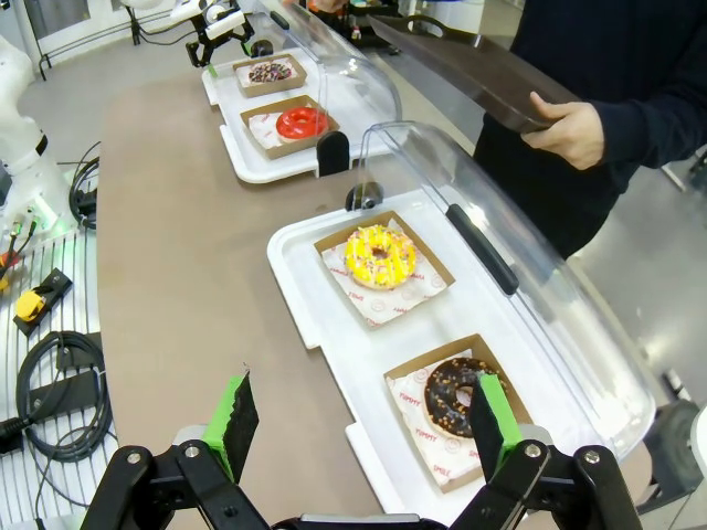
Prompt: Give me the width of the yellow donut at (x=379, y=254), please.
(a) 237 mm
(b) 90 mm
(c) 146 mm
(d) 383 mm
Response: b

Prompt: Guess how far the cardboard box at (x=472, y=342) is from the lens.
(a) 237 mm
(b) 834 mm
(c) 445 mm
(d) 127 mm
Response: c

